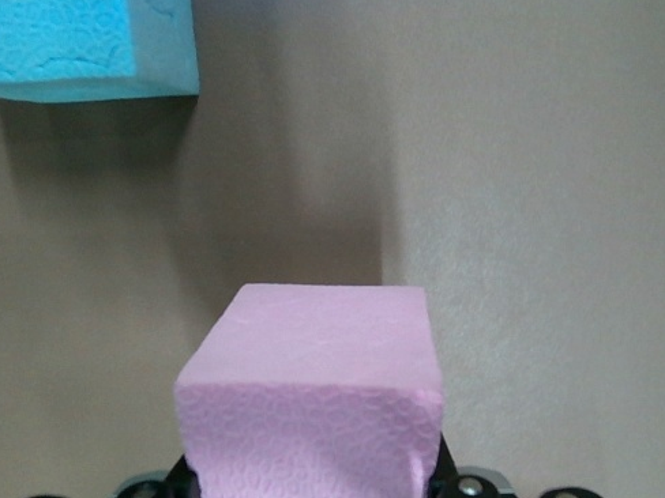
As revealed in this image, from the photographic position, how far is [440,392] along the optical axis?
0.357 ft

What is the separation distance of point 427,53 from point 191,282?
125 mm

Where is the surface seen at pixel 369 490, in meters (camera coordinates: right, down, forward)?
(0.008, 0.053, 0.116)

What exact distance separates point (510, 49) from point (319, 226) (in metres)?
0.097

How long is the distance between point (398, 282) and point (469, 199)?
0.140 feet

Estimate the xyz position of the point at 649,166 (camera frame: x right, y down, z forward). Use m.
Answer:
(0.123, -0.032, 0.197)

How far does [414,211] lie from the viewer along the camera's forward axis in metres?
0.203

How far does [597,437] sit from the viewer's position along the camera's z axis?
22.3 cm

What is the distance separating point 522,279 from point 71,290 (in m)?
0.179

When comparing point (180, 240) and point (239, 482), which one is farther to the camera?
point (180, 240)

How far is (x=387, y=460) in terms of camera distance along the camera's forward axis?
0.113 meters

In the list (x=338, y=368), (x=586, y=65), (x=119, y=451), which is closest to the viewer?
(x=338, y=368)

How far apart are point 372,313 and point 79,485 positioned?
0.558 feet

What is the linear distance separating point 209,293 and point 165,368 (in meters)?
0.038

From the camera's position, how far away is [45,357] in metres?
0.219

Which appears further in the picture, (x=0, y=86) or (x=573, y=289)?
(x=573, y=289)

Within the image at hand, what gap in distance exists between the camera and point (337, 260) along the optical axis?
0.208 m

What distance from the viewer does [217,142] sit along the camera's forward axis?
0.199 meters

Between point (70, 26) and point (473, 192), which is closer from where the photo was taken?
point (70, 26)

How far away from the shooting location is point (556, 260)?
0.676ft

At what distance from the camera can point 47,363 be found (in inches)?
8.65

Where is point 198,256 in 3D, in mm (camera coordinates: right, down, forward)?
(-52, 3, 209)

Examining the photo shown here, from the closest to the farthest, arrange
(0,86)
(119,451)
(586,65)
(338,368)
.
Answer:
(338,368) → (0,86) → (586,65) → (119,451)
